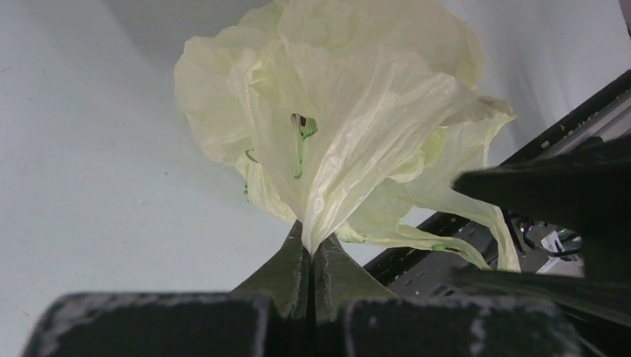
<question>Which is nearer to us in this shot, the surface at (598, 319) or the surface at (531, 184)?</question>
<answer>the surface at (598, 319)</answer>
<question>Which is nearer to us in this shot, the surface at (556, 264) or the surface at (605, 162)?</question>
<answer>the surface at (605, 162)</answer>
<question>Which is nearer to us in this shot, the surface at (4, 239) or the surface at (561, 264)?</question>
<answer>the surface at (4, 239)</answer>
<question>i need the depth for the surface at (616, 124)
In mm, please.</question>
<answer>540 mm</answer>
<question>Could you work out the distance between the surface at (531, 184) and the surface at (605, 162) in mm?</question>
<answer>32 mm</answer>
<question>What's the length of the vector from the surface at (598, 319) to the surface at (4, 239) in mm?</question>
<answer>386 mm</answer>
